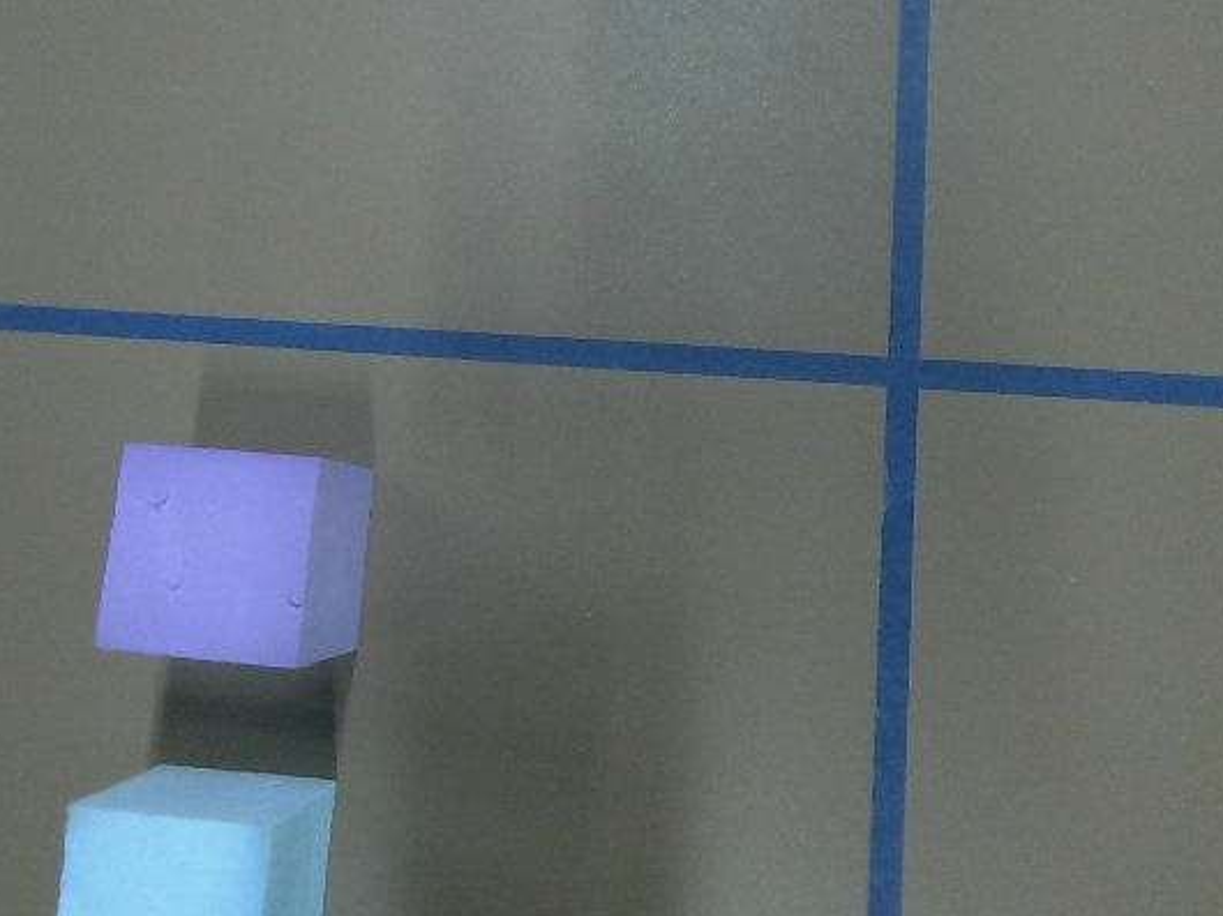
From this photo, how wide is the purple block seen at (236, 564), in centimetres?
7.9 centimetres or so.
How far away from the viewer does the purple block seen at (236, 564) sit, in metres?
Roughly 0.309 metres.
